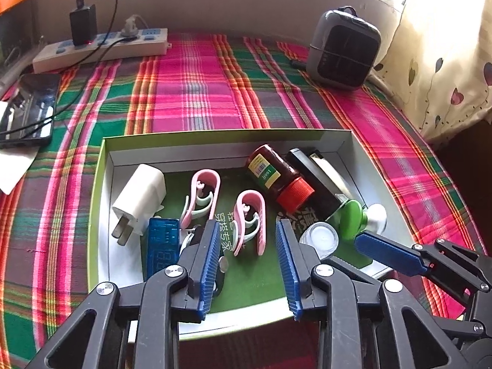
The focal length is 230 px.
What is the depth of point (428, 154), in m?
0.32
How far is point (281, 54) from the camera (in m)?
0.42
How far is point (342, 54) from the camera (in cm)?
32.4
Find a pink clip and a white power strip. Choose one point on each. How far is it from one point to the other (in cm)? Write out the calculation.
Pink clip: pixel (247, 198), depth ~ 17.6 cm
White power strip: pixel (153, 40), depth ~ 31.3 cm
Gap across the image ~ 27.2 cm
Depth gap = 31.3 - 17.6 = 13.7 cm
Total distance = sqrt(gap across the image**2 + depth gap**2) = sqrt(27.2**2 + 13.7**2) = 30.5 cm
